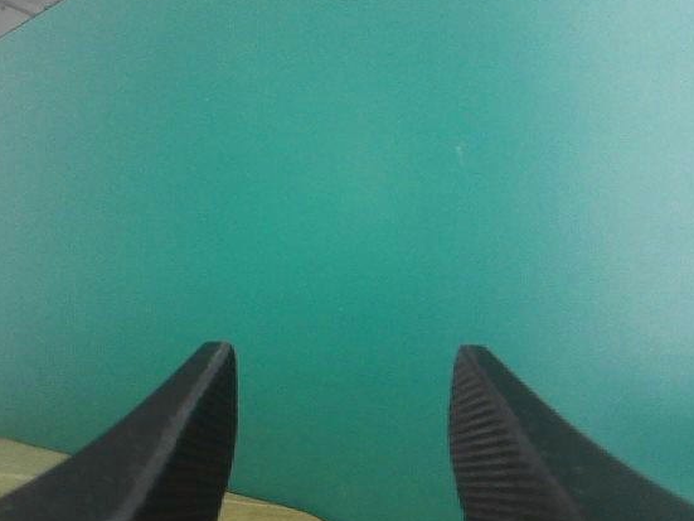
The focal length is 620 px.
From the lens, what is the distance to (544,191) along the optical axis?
243 mm

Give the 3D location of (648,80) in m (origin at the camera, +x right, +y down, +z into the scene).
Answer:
(0.109, -0.065, 0.226)

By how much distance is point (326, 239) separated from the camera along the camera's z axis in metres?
0.308

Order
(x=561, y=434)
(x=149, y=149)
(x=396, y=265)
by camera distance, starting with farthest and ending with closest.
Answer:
(x=149, y=149) → (x=396, y=265) → (x=561, y=434)

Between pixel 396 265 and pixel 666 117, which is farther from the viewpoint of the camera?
pixel 396 265

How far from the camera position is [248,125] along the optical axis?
361mm

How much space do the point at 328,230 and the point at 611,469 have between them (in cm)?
23.5

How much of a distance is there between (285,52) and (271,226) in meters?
0.104

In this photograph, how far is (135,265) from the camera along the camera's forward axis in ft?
1.303

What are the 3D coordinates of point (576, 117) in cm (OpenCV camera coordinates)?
(8.8, -5.5, 24.0)

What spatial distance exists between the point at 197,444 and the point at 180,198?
307 millimetres

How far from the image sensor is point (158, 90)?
0.419m

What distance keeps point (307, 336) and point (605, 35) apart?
18.2 cm

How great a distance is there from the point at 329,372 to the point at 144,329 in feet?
0.474

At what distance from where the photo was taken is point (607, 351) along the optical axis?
0.720ft

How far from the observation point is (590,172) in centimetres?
23.4

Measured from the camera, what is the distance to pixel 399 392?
26.7 cm

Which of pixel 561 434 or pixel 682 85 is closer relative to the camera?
pixel 561 434

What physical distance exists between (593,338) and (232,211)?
8.20 inches

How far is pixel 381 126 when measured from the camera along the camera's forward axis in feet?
0.983

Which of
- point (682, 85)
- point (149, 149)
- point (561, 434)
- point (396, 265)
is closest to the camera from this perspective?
point (561, 434)

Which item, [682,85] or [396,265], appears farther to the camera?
[396,265]

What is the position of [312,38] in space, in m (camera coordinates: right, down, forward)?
(-0.019, -0.124, 0.341)
